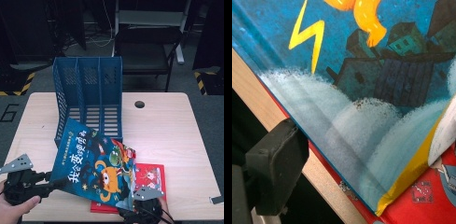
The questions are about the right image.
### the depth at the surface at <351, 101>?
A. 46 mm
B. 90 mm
B. 90 mm

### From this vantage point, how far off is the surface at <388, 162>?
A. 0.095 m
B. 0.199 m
A. 0.095 m

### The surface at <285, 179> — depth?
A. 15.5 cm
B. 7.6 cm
B. 7.6 cm

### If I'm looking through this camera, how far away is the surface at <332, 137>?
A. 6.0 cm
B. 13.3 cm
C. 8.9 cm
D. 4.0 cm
C. 8.9 cm

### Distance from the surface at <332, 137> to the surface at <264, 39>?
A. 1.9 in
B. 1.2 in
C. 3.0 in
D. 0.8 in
A. 1.9 in

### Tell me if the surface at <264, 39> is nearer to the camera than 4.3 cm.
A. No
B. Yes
A. No

